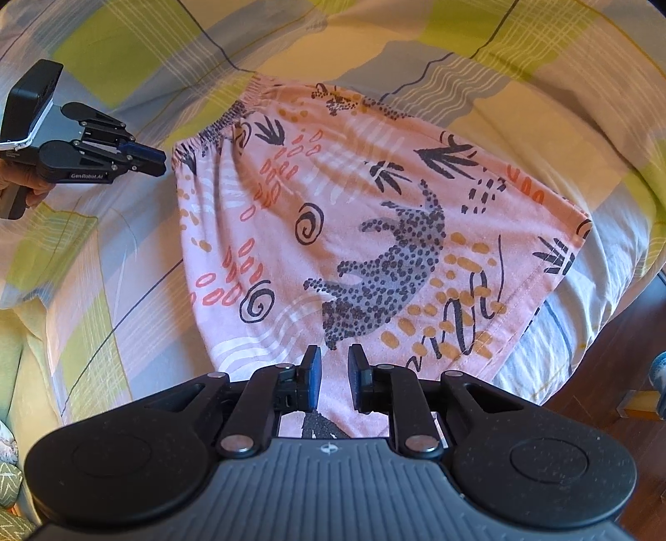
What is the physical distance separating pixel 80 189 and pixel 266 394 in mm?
458

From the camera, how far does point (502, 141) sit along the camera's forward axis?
209 millimetres

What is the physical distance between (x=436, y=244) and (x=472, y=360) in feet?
0.263

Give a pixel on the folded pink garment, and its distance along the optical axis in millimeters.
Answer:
[354, 233], 219 millimeters

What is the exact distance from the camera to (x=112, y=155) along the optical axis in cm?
21.8

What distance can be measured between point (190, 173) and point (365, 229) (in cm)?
18.4

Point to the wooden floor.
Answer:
(616, 375)

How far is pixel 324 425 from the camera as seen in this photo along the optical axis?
0.191 metres

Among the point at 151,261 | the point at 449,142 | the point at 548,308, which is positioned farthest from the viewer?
the point at 151,261

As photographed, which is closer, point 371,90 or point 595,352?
point 371,90

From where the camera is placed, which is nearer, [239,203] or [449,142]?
[449,142]

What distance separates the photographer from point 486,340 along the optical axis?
6.98 inches

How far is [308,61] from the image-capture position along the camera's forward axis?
0.318 m

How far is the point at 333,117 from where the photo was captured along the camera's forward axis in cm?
25.6

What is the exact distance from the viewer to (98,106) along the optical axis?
274 mm

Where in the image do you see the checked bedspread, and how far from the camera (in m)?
(520, 104), 0.212 m

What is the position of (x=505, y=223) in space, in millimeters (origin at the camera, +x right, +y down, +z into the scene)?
(119, -42, 187)

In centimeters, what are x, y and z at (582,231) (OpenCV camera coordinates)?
(18.0, -3.8, 16.7)

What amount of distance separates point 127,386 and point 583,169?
0.478 metres

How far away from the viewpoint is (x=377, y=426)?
18.5 cm
